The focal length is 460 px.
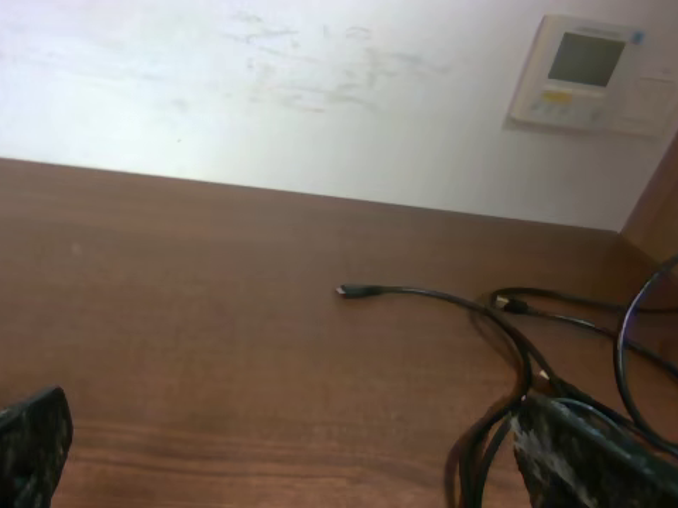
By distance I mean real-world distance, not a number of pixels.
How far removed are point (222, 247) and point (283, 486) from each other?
0.265 m

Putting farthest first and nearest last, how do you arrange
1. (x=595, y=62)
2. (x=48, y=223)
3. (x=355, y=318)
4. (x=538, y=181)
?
(x=538, y=181)
(x=595, y=62)
(x=48, y=223)
(x=355, y=318)

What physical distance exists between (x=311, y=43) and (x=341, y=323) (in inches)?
13.24

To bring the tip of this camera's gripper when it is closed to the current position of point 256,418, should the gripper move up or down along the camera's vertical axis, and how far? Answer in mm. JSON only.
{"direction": "down", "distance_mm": 73}

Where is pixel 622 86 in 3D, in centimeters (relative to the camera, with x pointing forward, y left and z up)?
(60.2, -35.2, 20.9)

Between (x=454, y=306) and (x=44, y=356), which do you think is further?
(x=454, y=306)

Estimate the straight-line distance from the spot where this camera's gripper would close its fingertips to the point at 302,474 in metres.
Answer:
0.199

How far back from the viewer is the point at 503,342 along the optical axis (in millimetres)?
426

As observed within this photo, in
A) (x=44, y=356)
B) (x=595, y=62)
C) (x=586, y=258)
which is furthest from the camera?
(x=586, y=258)

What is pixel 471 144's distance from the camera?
2.050ft

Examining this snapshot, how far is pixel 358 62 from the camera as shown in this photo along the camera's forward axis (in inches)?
21.70

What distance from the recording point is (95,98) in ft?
1.732

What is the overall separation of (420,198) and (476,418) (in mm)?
375

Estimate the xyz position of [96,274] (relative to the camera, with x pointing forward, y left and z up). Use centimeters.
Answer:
(38.8, 21.5, -1.8)

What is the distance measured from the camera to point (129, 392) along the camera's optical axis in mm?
289

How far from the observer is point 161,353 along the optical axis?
324 mm

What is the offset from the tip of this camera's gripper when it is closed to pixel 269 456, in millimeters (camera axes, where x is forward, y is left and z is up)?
(179, 34, -88)

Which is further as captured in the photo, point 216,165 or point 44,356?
point 216,165

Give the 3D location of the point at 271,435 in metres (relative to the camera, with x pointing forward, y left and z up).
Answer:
(0.287, 0.043, -0.115)

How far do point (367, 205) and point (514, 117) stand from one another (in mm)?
217

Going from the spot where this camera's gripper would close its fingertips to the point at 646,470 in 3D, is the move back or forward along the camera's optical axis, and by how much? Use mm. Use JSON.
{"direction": "back", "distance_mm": 27}

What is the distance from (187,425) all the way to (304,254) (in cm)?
24.3

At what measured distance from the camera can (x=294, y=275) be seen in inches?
17.72

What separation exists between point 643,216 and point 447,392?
0.515 metres

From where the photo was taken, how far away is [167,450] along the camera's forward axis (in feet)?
0.858

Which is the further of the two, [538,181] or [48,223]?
[538,181]

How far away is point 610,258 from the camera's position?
2.091 feet
